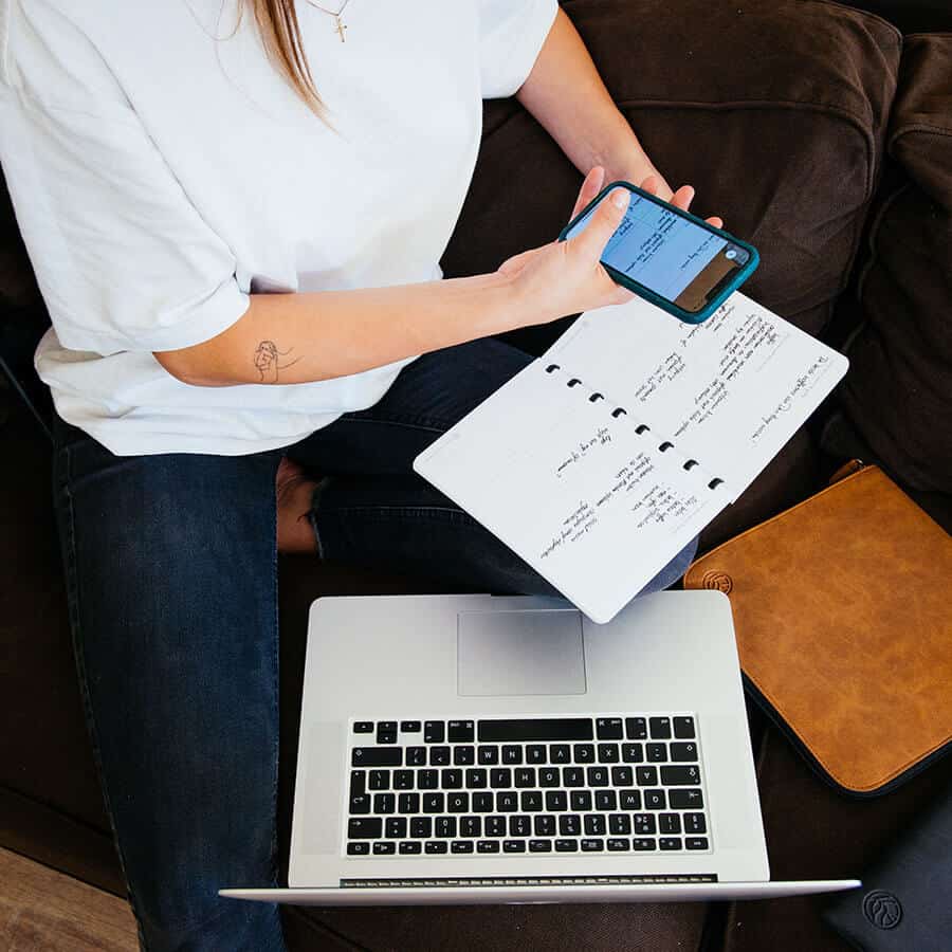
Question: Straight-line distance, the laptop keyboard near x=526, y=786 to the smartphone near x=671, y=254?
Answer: 0.429 m.

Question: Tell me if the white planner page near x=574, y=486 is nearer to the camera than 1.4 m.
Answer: Yep.

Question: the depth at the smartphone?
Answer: 1.081 m.

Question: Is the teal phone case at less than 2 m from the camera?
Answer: Yep.

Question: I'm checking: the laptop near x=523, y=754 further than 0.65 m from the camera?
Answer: Yep.

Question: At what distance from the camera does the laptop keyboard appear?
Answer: 1.084 m.

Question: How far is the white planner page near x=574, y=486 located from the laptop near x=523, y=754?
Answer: 0.215 m.

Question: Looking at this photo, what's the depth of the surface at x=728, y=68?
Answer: 1.201 m.

